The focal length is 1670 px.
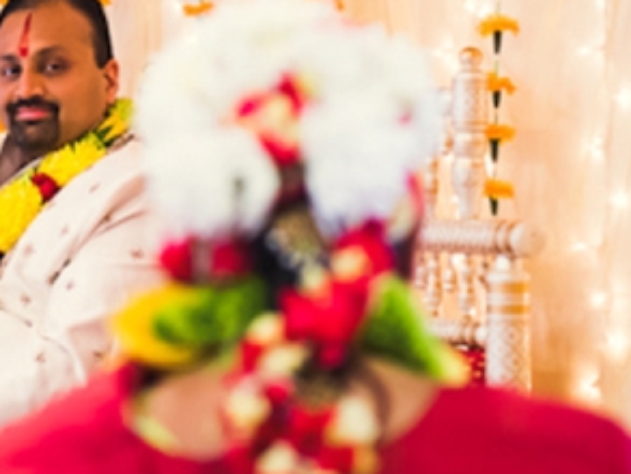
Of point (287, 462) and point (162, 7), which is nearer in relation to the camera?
point (287, 462)

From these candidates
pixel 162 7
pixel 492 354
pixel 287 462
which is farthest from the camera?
pixel 162 7

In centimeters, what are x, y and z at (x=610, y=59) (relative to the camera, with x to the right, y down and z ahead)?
(63, -38, 357)

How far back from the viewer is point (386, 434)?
1287 millimetres

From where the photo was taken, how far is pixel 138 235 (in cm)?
330

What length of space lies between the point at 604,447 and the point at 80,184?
2229 mm

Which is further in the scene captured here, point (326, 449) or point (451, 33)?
point (451, 33)

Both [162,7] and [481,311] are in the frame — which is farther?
[162,7]

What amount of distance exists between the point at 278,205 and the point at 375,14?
2.80 meters

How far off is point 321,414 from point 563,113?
2497mm

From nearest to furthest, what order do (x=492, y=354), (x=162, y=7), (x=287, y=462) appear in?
(x=287, y=462)
(x=492, y=354)
(x=162, y=7)

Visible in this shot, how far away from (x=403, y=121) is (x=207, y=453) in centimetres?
30

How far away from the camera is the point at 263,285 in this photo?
4.36ft

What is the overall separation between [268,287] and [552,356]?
7.97ft

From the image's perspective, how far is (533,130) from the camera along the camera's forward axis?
3735 mm

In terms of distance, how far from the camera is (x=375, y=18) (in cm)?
408

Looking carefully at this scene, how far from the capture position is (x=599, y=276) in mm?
3585

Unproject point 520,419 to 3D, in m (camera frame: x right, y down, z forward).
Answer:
(0.16, 0.14, 1.31)

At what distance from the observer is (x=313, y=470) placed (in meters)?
1.25

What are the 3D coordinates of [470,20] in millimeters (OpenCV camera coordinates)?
(355, -495, 3811)

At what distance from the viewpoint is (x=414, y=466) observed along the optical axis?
128 cm

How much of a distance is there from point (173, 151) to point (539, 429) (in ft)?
1.18

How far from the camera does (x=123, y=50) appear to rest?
4760mm
